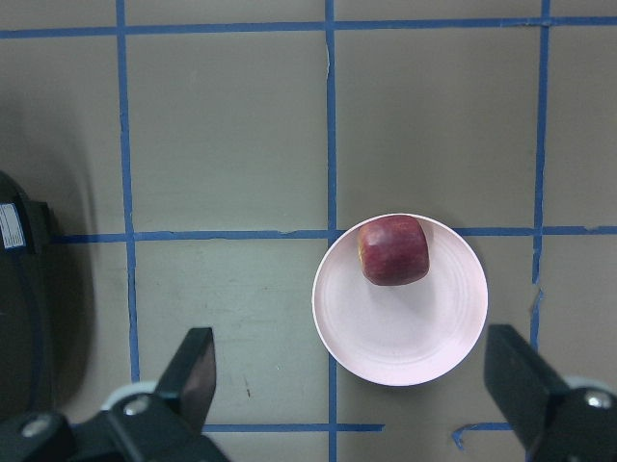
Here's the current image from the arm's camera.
How far would the fingers have to move in a straight line to touch the apple? No need to be exact. 30 cm.
